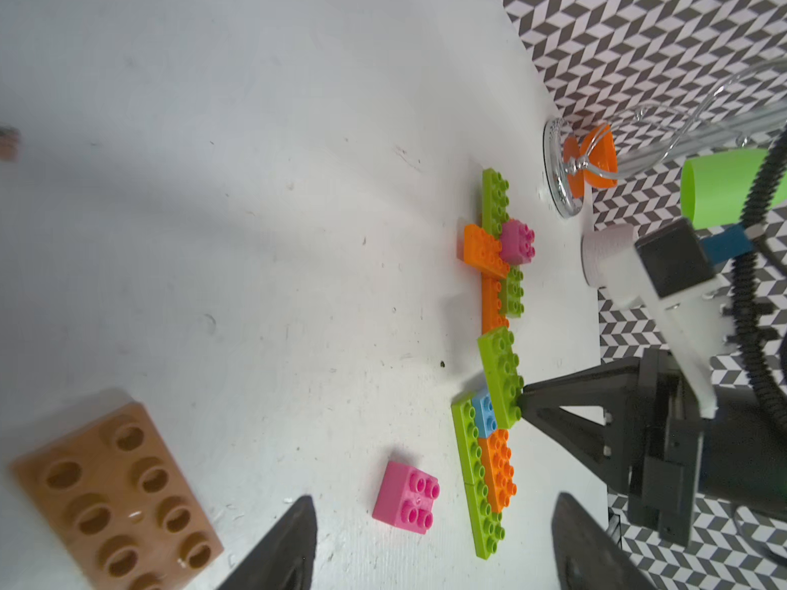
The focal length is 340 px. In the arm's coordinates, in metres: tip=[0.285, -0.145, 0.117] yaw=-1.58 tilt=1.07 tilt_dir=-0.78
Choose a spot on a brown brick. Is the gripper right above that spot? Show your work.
Brown brick: pixel (115, 498)
Spot straight below the gripper: (248, 455)
Gap right in the picture ≈ -0.047 m
Gap up in the picture ≈ -0.004 m
Picture right, in the arm's axes = (cos(yaw), sin(yaw)) = (cos(-1.58), sin(-1.58)) = (-0.009, -1.000)
Picture up, in the arm's axes = (-sin(yaw), cos(yaw)) = (1.000, -0.009)
Move = gap right × picture right + gap up × picture up = -0.047 × (-0.009, -1.000) + (-0.004) × (1.000, -0.009) = (-0.004, 0.047) m
Goal = tip + move = (0.285, -0.145) + (-0.004, 0.047) = (0.281, -0.098) m
Length of the move = √((-0.004)² + 0.047²) = 0.047 m
Lined up (within 0.02 m)? 0.047 ≥ 0.02, so no
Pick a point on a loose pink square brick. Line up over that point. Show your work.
Loose pink square brick: pixel (406, 498)
Spot straight below the gripper: (248, 455)
Gap right in the picture ≈ 0.093 m
Gap up in the picture ≈ -0.034 m
Picture right, in the arm's axes = (cos(yaw), sin(yaw)) = (cos(-1.58), sin(-1.58)) = (-0.009, -1.000)
Picture up, in the arm's axes = (-sin(yaw), cos(yaw)) = (1.000, -0.009)
Move = gap right × picture right + gap up × picture up = 0.093 × (-0.009, -1.000) + (-0.034) × (1.000, -0.009) = (-0.035, -0.093) m
Goal = tip + move = (0.285, -0.145) + (-0.035, -0.093) = (0.250, -0.238) m
Length of the move = √((-0.035)² + (-0.093)²) = 0.099 m
Lined up before the move (within 0.02 m)? 0.099 ≥ 0.02, so no
